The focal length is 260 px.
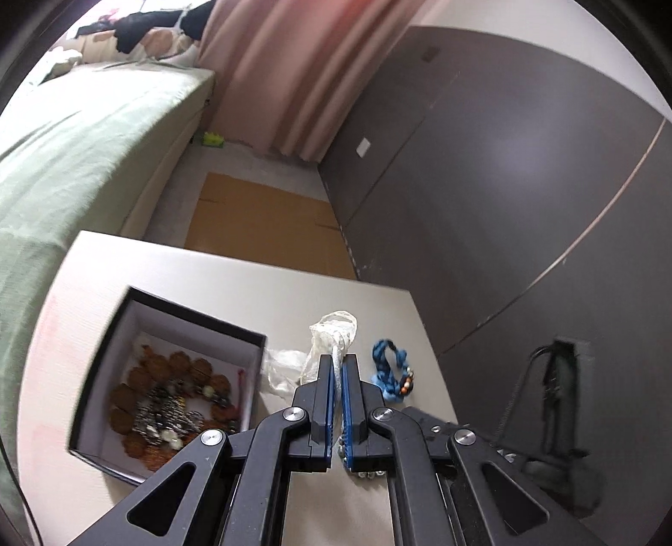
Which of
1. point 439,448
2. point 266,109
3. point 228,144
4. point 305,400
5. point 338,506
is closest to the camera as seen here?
point 439,448

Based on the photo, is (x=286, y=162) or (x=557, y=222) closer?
(x=557, y=222)

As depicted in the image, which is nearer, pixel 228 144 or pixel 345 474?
pixel 345 474

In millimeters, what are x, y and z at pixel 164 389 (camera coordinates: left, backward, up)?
(122, -144, -80)

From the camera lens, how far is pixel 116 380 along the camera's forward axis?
120mm

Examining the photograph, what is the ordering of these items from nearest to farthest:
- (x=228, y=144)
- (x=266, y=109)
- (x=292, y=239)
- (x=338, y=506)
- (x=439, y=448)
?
(x=439, y=448), (x=338, y=506), (x=292, y=239), (x=266, y=109), (x=228, y=144)

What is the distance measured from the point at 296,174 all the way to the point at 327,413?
1.546 meters

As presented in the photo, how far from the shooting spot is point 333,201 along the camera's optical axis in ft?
4.573

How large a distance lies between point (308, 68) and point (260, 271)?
1352 mm

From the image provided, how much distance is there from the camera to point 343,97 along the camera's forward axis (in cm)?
126.6

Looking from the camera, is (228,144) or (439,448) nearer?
(439,448)

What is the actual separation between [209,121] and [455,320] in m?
1.563

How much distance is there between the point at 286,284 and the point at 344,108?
145.9 centimetres

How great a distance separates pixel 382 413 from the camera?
7.8cm

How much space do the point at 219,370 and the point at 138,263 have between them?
0.447 ft

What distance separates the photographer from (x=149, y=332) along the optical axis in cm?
15.4

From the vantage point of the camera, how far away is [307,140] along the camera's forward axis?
1.455 metres

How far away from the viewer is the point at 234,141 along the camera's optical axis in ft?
4.464

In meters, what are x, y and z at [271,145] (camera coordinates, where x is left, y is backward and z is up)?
(0.382, -1.415, 0.768)

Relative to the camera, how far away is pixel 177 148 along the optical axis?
31.33 inches

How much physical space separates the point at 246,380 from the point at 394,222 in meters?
0.867

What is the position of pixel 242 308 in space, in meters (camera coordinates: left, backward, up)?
(0.089, -0.237, -0.033)

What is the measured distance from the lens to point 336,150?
4.835 ft
